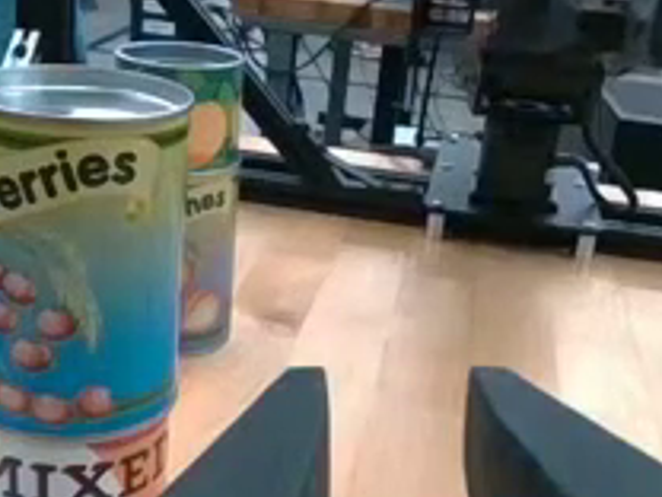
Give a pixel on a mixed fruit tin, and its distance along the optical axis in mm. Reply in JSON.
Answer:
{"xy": [49, 489], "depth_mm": 309}

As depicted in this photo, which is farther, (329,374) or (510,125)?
(510,125)

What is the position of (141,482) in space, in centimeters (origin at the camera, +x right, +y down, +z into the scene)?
(-6.0, 7.4, 32.1)

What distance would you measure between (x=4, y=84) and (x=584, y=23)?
0.347 meters

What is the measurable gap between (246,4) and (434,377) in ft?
5.612

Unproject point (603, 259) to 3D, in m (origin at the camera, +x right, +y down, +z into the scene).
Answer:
(0.194, 0.008, 0.736)

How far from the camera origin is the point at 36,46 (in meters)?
0.781

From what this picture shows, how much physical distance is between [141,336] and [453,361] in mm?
290

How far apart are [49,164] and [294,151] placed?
512 mm

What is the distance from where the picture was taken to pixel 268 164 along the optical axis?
0.810 m

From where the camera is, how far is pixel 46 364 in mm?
293

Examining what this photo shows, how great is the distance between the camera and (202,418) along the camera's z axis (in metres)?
0.479

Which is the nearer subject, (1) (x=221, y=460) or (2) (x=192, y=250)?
(1) (x=221, y=460)

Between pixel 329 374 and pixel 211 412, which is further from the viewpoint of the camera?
pixel 329 374

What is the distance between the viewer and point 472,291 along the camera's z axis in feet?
2.155

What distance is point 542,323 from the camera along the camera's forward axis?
0.619 meters

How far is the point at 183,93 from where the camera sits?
307 mm

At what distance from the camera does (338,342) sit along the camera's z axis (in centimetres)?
56.9
